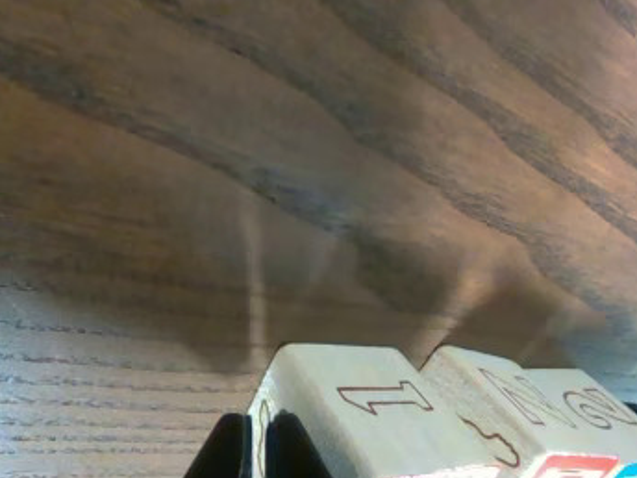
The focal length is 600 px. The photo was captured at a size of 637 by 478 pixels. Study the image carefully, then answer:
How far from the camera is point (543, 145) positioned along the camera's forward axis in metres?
0.114

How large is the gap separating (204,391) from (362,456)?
30 mm

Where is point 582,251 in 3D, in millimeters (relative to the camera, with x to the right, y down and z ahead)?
(58, 3, 139)

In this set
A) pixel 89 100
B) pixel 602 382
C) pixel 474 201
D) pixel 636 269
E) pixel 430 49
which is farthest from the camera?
pixel 602 382

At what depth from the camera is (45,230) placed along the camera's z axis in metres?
0.074

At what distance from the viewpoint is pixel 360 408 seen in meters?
0.099

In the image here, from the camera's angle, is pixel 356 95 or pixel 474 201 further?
pixel 474 201

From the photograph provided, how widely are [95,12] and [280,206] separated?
3.9 centimetres

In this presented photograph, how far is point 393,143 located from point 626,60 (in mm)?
49

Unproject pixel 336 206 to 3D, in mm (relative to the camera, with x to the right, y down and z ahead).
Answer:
(2, -5, 97)

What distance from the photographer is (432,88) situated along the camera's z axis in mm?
94

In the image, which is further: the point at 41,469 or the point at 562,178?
the point at 562,178

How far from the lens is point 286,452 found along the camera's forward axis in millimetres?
77

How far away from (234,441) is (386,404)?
32mm

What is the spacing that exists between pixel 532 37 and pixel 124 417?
3.56 inches

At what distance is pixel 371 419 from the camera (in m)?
0.097

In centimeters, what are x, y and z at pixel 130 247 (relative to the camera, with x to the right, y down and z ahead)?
(-2.6, 0.1, 8.2)

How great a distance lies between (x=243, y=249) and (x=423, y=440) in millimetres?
42

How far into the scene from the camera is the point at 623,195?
0.444 feet

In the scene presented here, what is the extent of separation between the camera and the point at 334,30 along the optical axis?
80mm

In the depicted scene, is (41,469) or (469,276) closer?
(41,469)

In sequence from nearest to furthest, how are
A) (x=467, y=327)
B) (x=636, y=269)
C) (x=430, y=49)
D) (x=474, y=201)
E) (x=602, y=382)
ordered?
1. (x=430, y=49)
2. (x=474, y=201)
3. (x=467, y=327)
4. (x=636, y=269)
5. (x=602, y=382)

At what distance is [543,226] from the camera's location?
0.127m
